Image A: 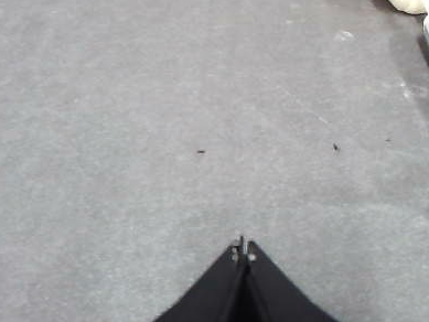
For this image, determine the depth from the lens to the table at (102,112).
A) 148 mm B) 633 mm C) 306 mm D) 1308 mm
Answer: C
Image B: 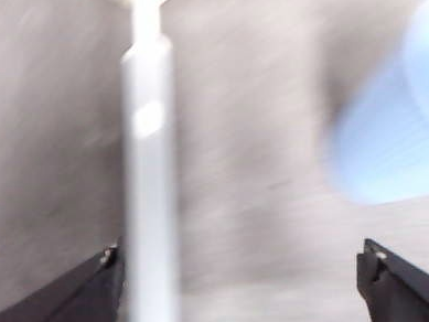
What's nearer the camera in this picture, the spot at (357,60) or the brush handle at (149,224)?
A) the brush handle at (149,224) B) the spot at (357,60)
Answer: A
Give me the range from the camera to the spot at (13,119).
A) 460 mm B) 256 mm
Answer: B
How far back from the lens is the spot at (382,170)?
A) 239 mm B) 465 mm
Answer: A
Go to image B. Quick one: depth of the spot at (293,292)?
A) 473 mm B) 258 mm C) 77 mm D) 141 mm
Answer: B
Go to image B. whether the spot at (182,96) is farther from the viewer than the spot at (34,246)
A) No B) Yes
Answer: B
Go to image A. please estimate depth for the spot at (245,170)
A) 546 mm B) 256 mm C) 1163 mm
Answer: B
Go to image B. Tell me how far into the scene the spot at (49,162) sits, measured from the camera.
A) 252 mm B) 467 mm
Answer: A
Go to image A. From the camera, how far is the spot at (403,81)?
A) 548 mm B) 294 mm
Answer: B
